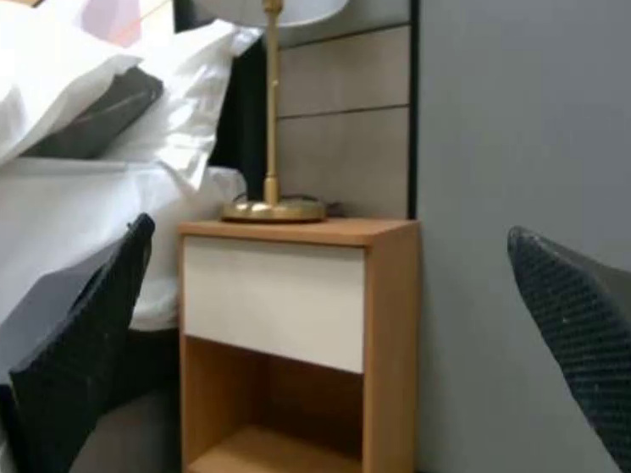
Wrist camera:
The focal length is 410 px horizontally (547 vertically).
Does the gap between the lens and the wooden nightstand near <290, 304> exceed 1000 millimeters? no
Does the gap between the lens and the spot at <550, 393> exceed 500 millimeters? yes
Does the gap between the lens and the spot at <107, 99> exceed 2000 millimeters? no
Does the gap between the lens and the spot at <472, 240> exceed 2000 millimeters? no
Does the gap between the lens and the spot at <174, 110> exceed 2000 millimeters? no
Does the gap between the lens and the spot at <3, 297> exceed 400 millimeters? yes
